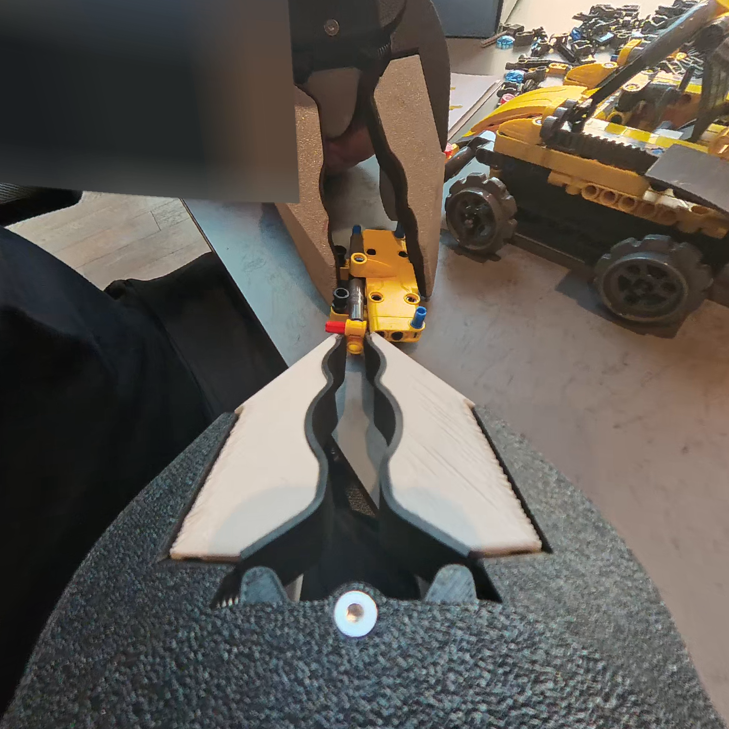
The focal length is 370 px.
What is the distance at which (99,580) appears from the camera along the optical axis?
0.057 meters

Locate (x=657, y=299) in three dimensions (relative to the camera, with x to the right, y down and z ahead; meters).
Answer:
(0.122, -0.026, 0.158)

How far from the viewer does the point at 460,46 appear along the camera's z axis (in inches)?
14.19

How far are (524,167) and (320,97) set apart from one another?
0.104 metres

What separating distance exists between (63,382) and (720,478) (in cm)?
27.2

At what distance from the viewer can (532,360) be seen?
0.166 m

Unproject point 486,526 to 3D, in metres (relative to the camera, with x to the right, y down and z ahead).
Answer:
(0.022, 0.030, 0.067)

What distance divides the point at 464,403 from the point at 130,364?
0.203m

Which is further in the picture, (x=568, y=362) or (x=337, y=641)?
(x=568, y=362)

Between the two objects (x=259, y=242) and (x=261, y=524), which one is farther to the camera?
(x=259, y=242)

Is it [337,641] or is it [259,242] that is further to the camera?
[259,242]

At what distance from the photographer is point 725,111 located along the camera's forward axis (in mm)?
166

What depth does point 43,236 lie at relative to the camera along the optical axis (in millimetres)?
1467

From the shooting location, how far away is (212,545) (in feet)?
0.206

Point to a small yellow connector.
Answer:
(354,328)

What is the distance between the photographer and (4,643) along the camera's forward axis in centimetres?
13.6

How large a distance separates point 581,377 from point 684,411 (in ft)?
0.123

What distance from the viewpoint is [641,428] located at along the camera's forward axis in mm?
144
